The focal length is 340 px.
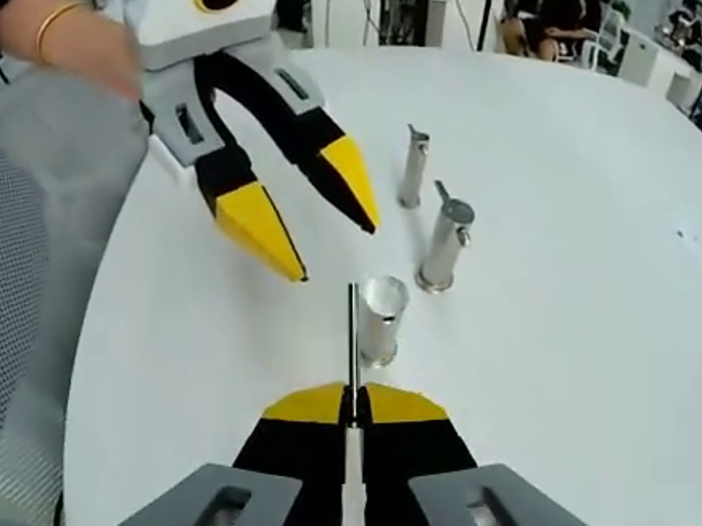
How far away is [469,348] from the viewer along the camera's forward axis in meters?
0.20

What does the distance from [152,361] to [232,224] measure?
0.395 feet

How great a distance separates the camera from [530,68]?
506 millimetres

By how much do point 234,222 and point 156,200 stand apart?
190 millimetres

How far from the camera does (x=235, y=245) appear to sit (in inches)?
9.48

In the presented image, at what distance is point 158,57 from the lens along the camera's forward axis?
0.12m

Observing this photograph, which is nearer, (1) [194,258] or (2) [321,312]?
(2) [321,312]

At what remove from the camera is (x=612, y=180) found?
306mm

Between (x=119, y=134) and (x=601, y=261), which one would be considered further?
(x=119, y=134)

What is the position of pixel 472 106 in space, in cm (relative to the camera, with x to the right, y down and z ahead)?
(15.6, -19.4, 38.1)

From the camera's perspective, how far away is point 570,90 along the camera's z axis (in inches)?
18.12

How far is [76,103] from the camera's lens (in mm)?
233

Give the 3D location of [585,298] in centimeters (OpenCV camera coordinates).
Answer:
(17.8, 3.1, 21.6)

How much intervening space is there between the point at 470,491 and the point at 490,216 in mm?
244

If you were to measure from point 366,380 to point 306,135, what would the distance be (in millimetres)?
134

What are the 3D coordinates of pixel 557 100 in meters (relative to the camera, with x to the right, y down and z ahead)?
(0.332, -0.248, 0.424)

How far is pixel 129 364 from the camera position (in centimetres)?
18.0

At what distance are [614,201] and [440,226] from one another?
259 mm

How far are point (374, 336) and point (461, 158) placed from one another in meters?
0.22

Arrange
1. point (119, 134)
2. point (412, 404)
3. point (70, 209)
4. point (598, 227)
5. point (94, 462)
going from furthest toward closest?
point (119, 134), point (598, 227), point (70, 209), point (94, 462), point (412, 404)

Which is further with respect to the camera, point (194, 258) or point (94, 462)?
point (194, 258)

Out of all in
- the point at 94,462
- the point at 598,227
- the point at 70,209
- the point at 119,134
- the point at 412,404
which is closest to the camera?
the point at 412,404

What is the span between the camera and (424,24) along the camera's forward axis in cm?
73.5
